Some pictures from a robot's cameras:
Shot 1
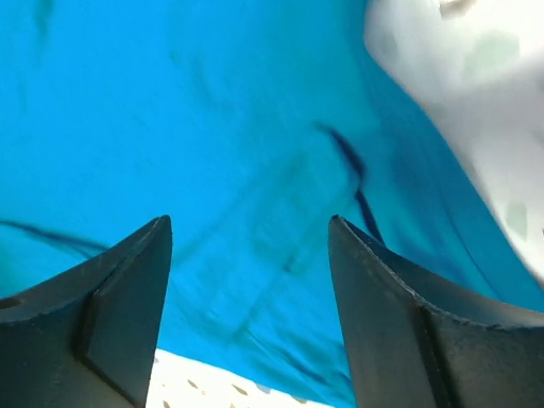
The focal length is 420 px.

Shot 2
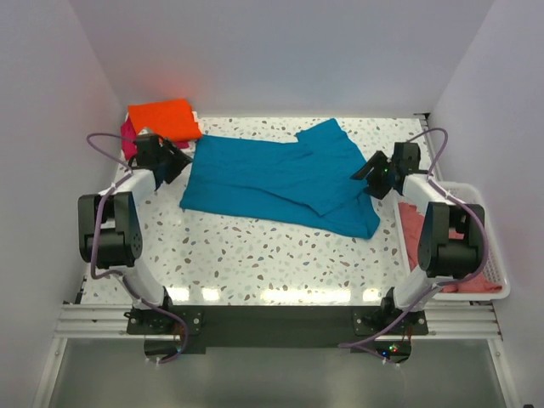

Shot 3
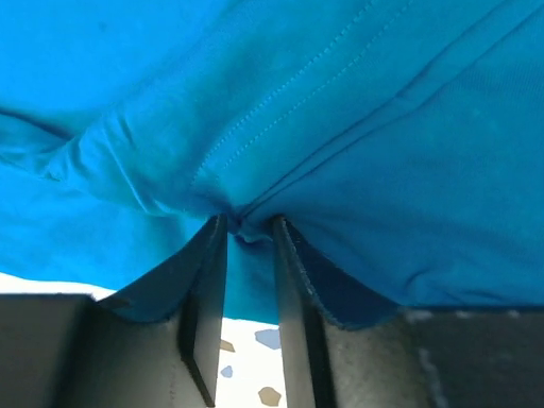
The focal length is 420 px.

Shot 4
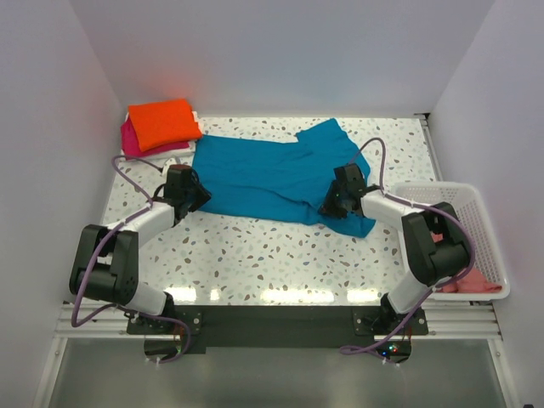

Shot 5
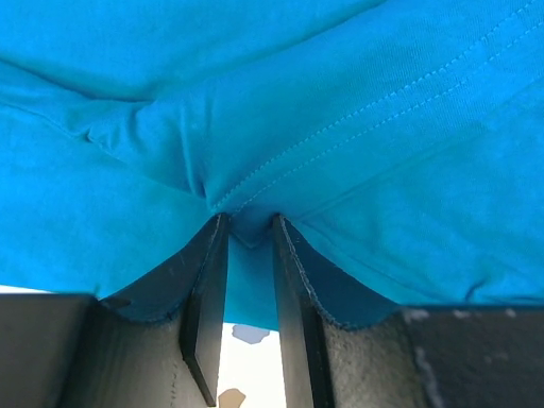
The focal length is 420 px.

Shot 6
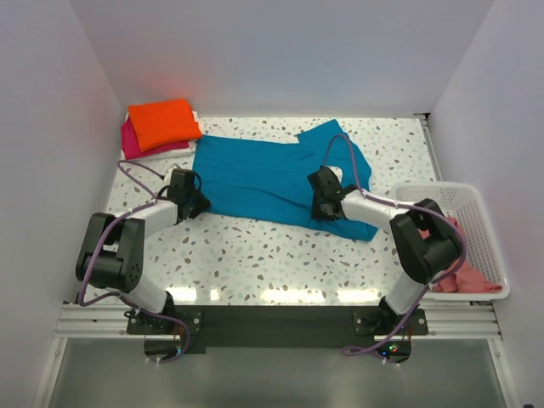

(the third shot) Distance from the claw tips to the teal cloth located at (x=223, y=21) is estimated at 0.069 metres.
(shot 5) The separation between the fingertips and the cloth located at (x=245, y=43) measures 0.063 metres.
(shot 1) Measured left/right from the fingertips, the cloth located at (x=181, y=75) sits 0.038 metres to the left.
